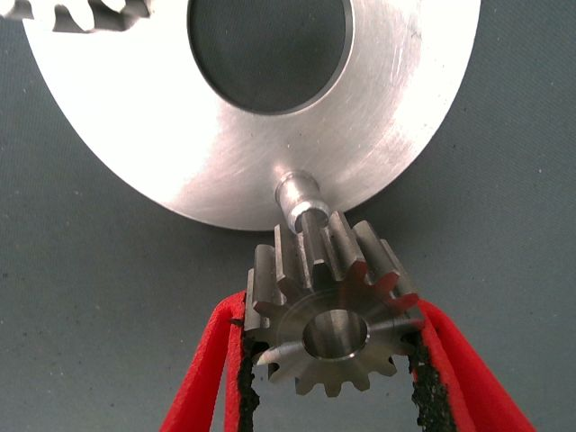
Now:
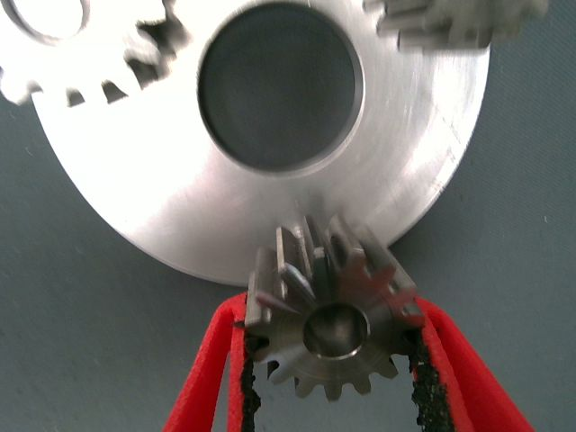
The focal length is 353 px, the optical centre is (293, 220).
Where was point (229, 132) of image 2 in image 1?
[220, 71]
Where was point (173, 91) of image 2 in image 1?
[163, 25]
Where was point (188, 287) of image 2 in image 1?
[184, 232]
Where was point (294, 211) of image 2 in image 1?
[286, 152]
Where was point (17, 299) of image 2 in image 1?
[19, 241]
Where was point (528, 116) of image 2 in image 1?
[523, 59]
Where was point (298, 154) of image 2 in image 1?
[289, 95]
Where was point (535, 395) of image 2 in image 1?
[528, 352]
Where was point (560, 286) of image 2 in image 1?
[554, 240]
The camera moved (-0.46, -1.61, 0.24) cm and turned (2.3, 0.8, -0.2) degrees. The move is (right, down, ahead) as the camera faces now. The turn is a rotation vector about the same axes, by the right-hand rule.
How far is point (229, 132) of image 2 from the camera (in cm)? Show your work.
Match in image 1: (220, 71)
Lens distortion: small
Without the rotation = (220, 71) rotated by (-2.3, -0.8, 0.2) degrees = (217, 87)
Disparity in y = 87 − 132 = -45 px
Pixels from centre = 87 − 220 = -133 px
Depth = (focal length × move down − pixels from centre × move ahead) / disparity = (353 × (-1.61) − (-133) × 0.24) / (-45) = (-568.33 − (-31.92)) / (-45) = -536.41 / (-45) = 11.9 cm
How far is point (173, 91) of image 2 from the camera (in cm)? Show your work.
Match in image 1: (163, 25)
Lens distortion: small
Without the rotation = (163, 25) rotated by (-2.3, -0.8, 0.2) degrees = (161, 42)
Disparity in y = 42 − 91 = -49 px
Pixels from centre = 42 − 220 = -178 px
Depth = (focal length × move down − pixels from centre × move ahead) / disparity = (353 × (-1.61) − (-178) × 0.24) / (-49) = (-568.33 − (-42.72)) / (-49) = -525.61 / (-49) = 10.7 cm
